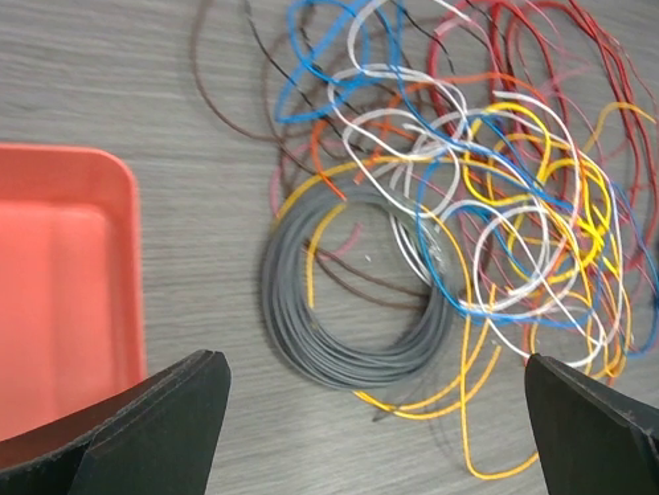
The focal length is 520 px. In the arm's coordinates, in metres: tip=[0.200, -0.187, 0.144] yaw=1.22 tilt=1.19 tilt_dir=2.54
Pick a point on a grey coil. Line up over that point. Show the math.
Grey coil: at (328, 361)
Spot straight below the gripper: (241, 396)
Error right in the picture ≈ 0.043 m
Error up in the picture ≈ 0.018 m
Picture right, in the arm's axes = (cos(yaw), sin(yaw)) = (cos(1.22), sin(1.22)) = (0.344, 0.939)
Picture up, in the arm's axes = (-sin(yaw), cos(yaw)) = (-0.939, 0.344)
Move = error right · picture right + error up · picture up = 0.043 · (0.344, 0.939) + 0.018 · (-0.939, 0.344) = (-0.002, 0.047) m
Goal = tip + move = (0.200, -0.187) + (-0.002, 0.047) = (0.198, -0.140) m
Length of the move = √((-0.002)² + 0.047²) = 0.047 m
Lined up before moving (within 0.02 m)? 0.047 ≥ 0.02, so no
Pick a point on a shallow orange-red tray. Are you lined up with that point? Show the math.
Shallow orange-red tray: at (52, 283)
Spot straight below the gripper: (241, 396)
Error right in the picture ≈ -0.085 m
Error up in the picture ≈ 0.044 m
Picture right, in the arm's axes = (cos(yaw), sin(yaw)) = (cos(1.22), sin(1.22)) = (0.344, 0.939)
Picture up, in the arm's axes = (-sin(yaw), cos(yaw)) = (-0.939, 0.344)
Move = error right · picture right + error up · picture up = -0.085 · (0.344, 0.939) + 0.044 · (-0.939, 0.344) = (-0.071, -0.065) m
Goal = tip + move = (0.200, -0.187) + (-0.071, -0.065) = (0.129, -0.252) m
Length of the move = √((-0.071)² + (-0.065)²) = 0.096 m
Lined up (within 0.02 m)? 0.096 ≥ 0.02, so no
